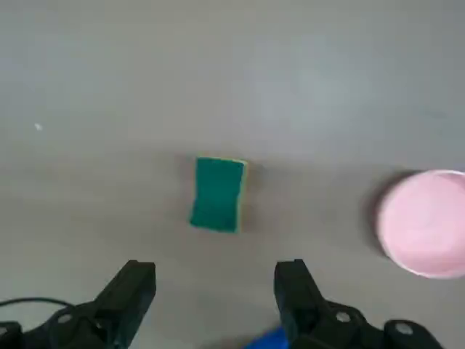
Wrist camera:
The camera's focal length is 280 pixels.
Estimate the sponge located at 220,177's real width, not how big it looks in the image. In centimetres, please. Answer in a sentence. The real width of the sponge located at 220,177 is roughly 6.3 centimetres.
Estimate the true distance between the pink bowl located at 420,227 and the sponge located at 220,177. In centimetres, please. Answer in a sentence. Measured in 3D, the distance from the pink bowl located at 420,227 to the sponge located at 220,177 is 27.4 centimetres.
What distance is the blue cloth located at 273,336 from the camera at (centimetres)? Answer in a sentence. The distance from the camera to the blue cloth located at 273,336 is 43.9 centimetres.
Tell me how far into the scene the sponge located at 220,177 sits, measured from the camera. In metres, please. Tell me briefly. The sponge located at 220,177 sits 0.385 metres from the camera.
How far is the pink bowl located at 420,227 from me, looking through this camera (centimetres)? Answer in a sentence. The depth of the pink bowl located at 420,227 is 37.0 centimetres.
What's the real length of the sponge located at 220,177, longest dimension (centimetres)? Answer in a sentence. The longest visible dimension of the sponge located at 220,177 is 10.1 centimetres.
